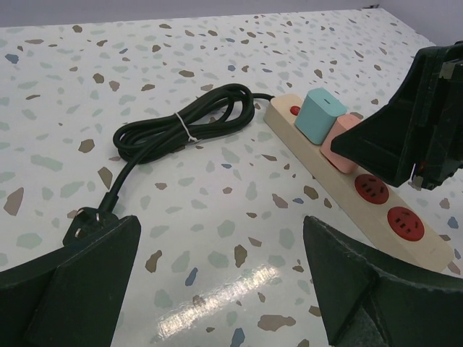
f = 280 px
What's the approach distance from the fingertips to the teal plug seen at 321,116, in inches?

6.1 in

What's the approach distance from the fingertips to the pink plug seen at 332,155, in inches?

4.9 in

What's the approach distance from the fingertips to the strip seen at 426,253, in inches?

1.4 in

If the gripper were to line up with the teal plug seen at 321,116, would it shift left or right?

Right

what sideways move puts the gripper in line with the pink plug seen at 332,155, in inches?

Right 4.2 in

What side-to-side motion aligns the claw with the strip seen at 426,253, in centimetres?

Right 18.3 cm

